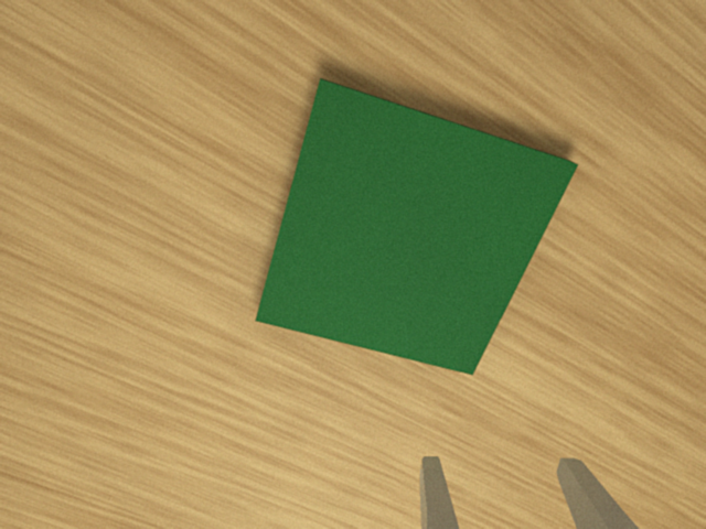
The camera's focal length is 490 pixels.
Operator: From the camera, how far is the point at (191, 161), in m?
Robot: 0.198
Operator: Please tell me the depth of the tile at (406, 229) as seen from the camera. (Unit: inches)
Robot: 8.0
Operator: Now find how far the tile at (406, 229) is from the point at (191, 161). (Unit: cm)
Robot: 9.2
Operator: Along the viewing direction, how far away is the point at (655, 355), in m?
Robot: 0.243
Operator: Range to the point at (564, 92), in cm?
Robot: 19.1
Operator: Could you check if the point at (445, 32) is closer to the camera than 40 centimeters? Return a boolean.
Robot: True
